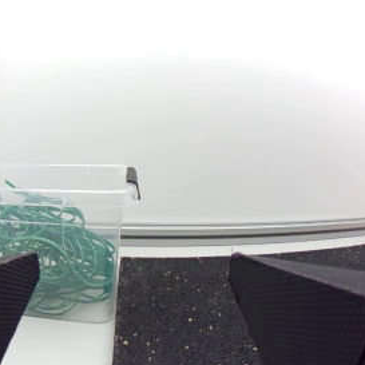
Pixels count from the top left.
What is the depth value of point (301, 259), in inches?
about 20.8 in

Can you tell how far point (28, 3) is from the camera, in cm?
about 50.2 cm

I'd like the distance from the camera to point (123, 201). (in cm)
about 29.3 cm

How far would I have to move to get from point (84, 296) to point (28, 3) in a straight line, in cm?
about 58.6 cm

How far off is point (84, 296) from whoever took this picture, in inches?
about 12.8 in

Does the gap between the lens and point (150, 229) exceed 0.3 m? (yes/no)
yes

